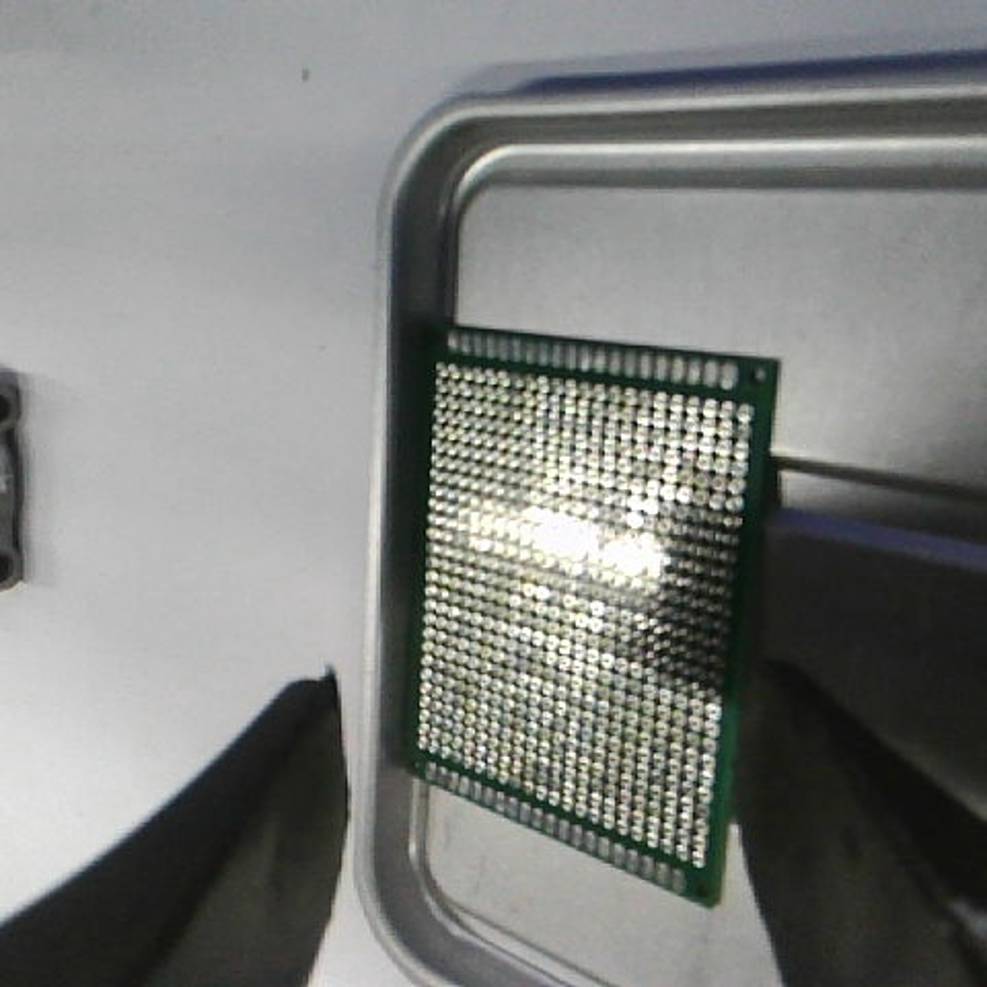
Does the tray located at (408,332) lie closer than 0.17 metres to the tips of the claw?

yes

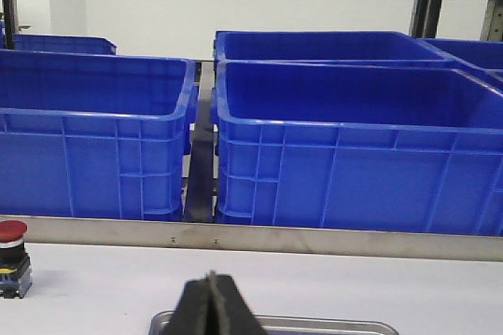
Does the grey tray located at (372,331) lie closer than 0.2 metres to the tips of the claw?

no

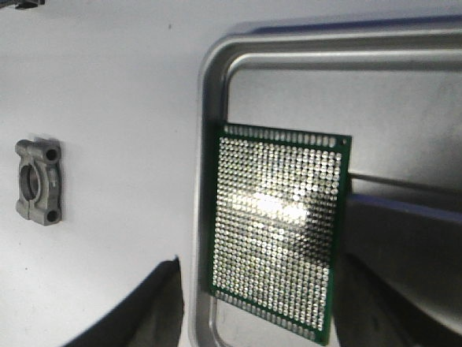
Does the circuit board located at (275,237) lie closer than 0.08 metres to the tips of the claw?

yes

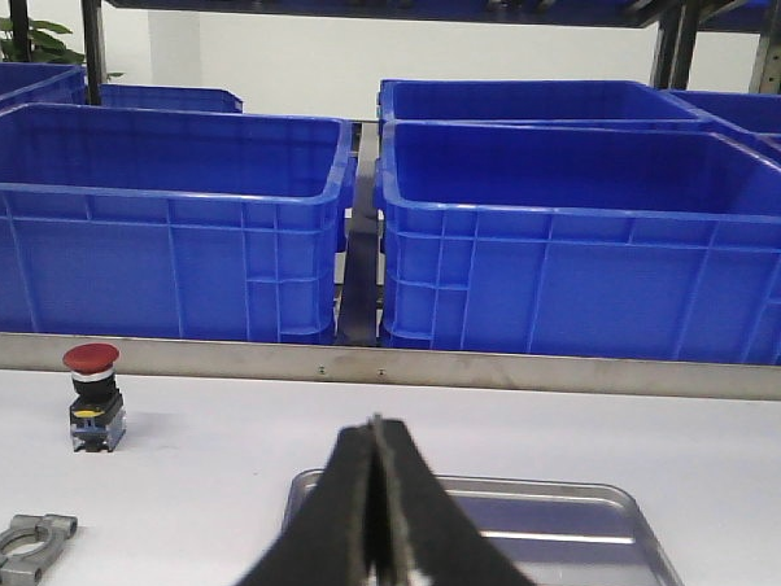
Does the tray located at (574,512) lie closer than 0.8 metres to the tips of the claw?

yes

